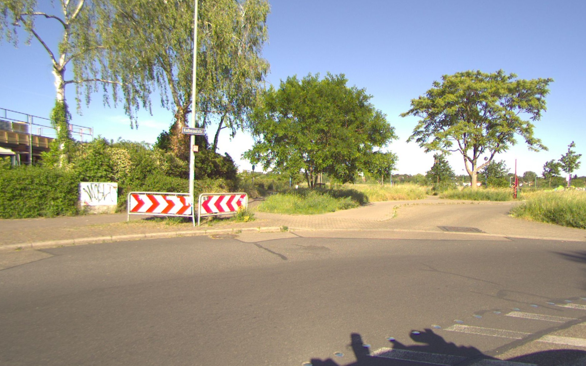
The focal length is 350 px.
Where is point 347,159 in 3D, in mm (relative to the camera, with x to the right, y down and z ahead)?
(2512, -1059, 16157)

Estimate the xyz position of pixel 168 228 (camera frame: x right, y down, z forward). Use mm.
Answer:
(-3540, 1250, 10156)

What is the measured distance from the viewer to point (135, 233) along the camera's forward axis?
29.7 ft

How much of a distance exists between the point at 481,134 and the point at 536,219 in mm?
22510

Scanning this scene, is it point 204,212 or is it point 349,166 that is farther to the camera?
point 349,166

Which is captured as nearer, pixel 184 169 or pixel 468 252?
pixel 468 252

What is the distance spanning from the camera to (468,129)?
30059mm

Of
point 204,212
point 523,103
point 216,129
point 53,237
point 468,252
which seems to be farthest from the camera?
point 523,103

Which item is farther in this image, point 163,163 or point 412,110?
point 412,110

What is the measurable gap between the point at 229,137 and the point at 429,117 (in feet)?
86.4

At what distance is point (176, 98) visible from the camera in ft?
57.3

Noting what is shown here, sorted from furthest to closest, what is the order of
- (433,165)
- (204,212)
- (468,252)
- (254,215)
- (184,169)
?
1. (433,165)
2. (184,169)
3. (254,215)
4. (204,212)
5. (468,252)

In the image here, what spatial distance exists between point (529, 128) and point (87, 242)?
114 feet

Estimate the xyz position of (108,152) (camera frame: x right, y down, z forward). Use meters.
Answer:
(-6.95, -1.12, 13.56)

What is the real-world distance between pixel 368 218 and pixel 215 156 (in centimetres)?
1238

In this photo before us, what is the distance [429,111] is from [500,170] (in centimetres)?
5435

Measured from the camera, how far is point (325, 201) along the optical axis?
16.4 m

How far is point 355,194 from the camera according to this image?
65.3 feet

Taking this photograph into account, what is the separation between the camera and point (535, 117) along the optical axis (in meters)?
31.7

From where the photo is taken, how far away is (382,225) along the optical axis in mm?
11400

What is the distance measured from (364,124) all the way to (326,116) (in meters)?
2.06

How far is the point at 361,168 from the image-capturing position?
16.3m

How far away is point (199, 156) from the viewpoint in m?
19.6
